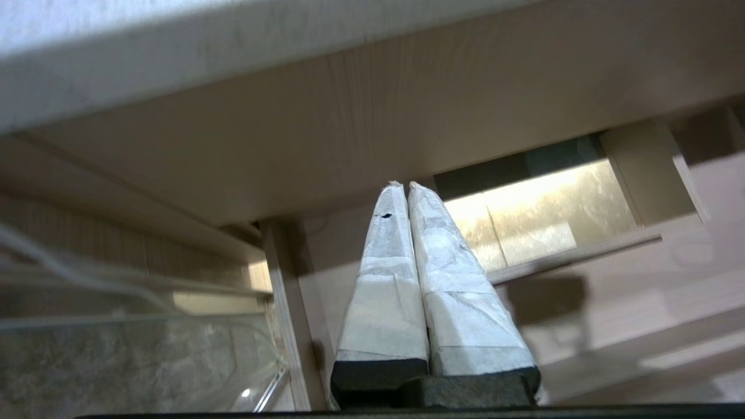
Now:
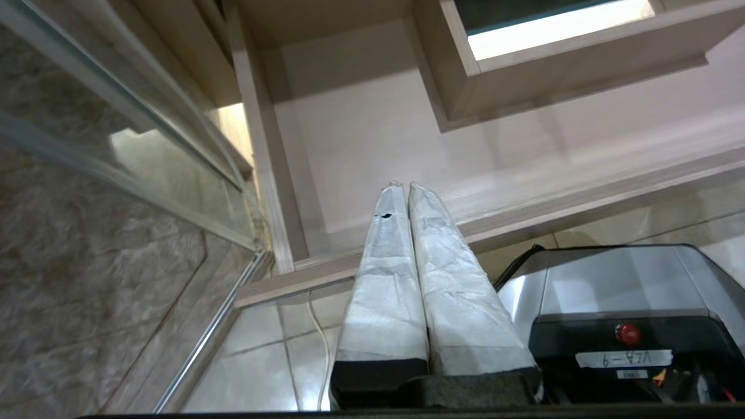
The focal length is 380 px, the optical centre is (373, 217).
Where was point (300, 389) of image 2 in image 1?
out of view
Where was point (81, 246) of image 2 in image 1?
[126, 357]
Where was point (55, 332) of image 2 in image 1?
out of view
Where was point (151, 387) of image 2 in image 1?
out of view
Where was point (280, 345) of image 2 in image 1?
out of view
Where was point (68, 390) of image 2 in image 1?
out of view
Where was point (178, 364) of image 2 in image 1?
out of view
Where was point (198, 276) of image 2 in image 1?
[232, 388]
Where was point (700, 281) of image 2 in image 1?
out of view
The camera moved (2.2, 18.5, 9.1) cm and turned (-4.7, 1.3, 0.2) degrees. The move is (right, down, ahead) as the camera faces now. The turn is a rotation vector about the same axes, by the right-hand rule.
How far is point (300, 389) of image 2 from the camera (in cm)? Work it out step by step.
Match in image 1: out of view, so can't triangulate
Depth ≈ 71.3 cm
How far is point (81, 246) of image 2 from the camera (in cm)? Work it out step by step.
Match in image 1: (126, 357)
Lens distortion: small
Corrected for the turn = (126, 357) rotated by (4.7, -1.3, -0.2) degrees = (121, 325)
Parallax in y = 325 − 246 = 79 px
Pixels from centre = 325 − 217 = 108 px
Depth = (focal length × move down − pixels from centre × move ahead) ÷ parallax = (380 × 18.5 − 108 × 9.1) ÷ 79 = (7030 − 982.8) ÷ 79 = 6047.2 ÷ 79 = 76.5 cm
